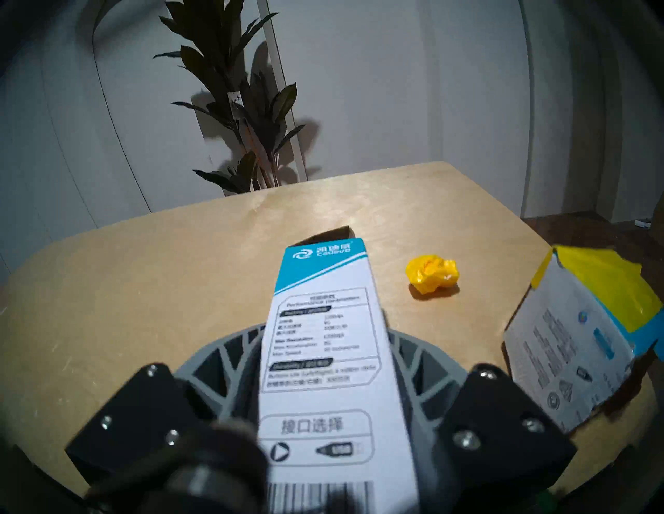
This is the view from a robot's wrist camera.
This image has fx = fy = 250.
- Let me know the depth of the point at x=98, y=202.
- approximately 1.62 m
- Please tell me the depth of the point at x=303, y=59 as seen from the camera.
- approximately 1.27 m
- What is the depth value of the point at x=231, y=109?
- approximately 1.10 m
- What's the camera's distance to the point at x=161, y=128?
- approximately 1.50 m
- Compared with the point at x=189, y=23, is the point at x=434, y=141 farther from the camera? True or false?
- true
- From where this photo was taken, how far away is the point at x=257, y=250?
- approximately 0.28 m
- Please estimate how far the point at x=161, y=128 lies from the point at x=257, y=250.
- approximately 1.79 m
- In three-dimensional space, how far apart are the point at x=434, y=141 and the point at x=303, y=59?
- approximately 0.87 m
